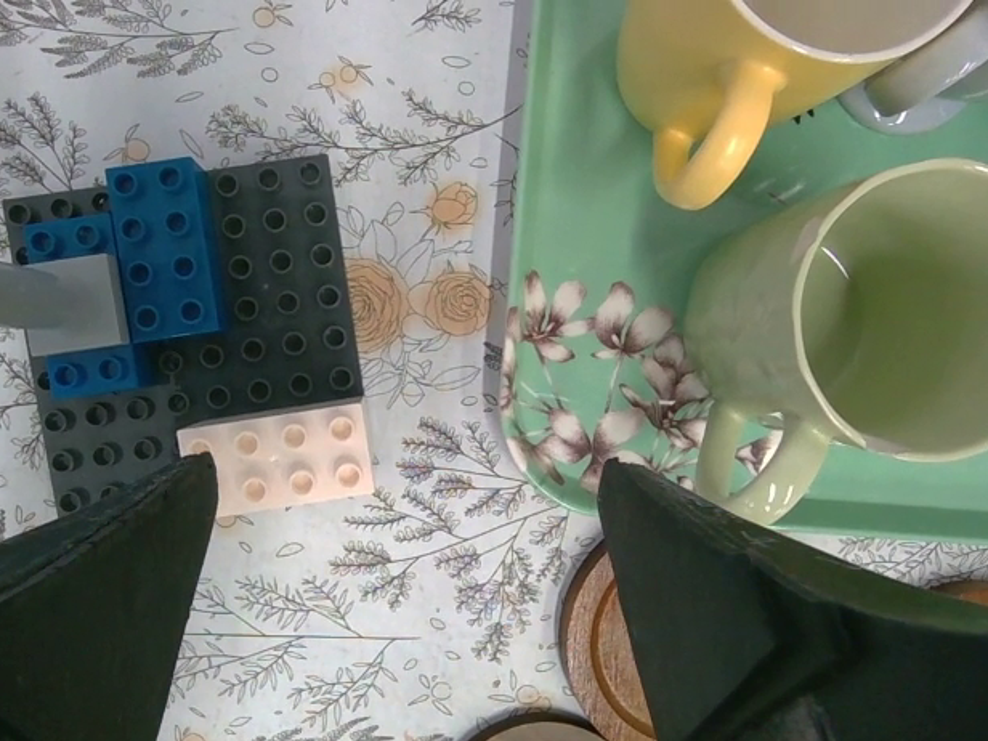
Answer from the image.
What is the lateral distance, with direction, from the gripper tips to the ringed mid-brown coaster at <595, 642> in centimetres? 7.6 cm to the right.
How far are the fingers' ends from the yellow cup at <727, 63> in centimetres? ~15.0 cm.
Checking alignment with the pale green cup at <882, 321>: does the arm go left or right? Right.
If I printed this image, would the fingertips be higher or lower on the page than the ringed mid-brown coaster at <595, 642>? Higher.
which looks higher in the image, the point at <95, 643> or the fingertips The fingertips.
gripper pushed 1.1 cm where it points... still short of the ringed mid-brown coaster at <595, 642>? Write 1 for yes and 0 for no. 1
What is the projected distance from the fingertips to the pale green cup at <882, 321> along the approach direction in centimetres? ~11.3 cm.
